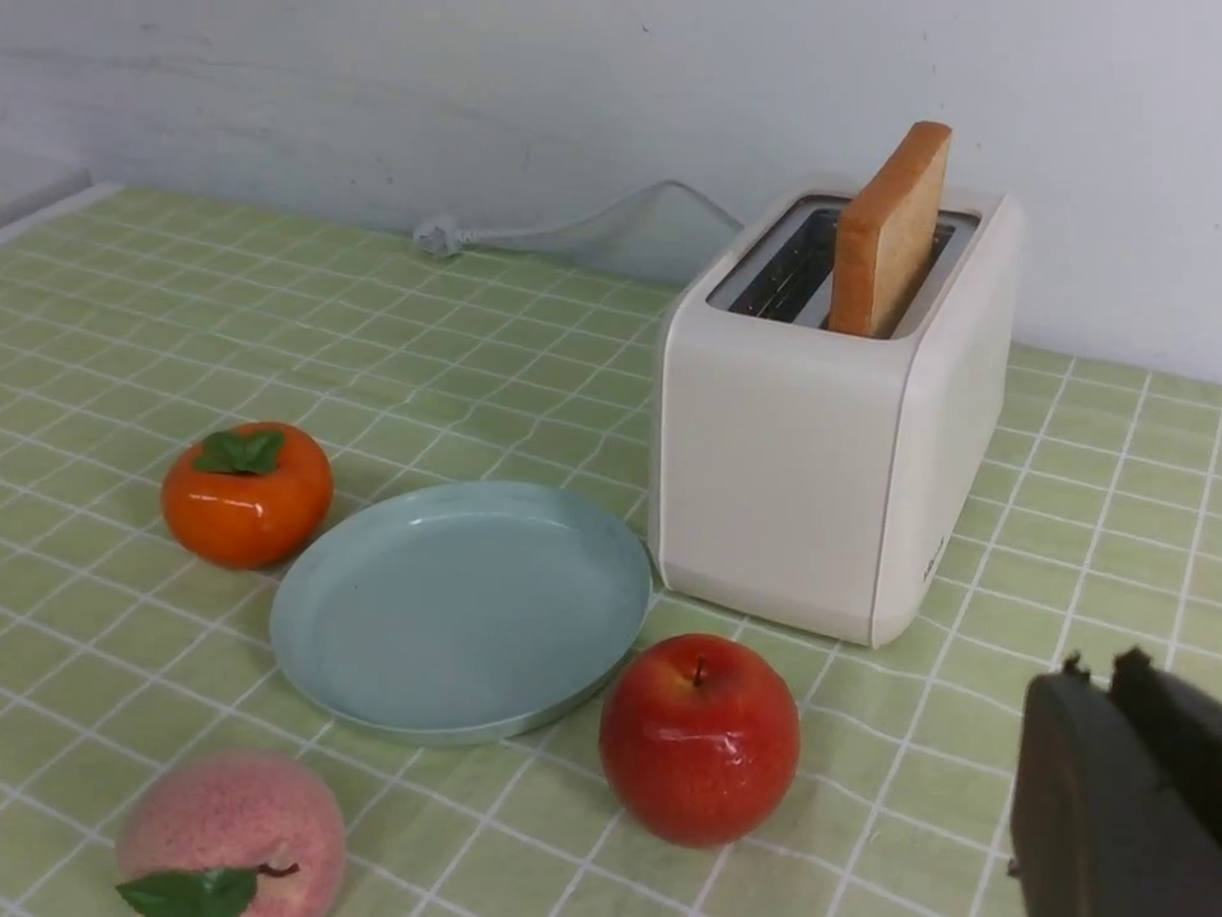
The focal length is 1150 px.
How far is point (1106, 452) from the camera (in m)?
0.691
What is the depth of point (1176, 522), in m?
0.633
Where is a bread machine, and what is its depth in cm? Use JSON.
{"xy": [840, 422], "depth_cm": 47.4}
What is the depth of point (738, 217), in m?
0.874
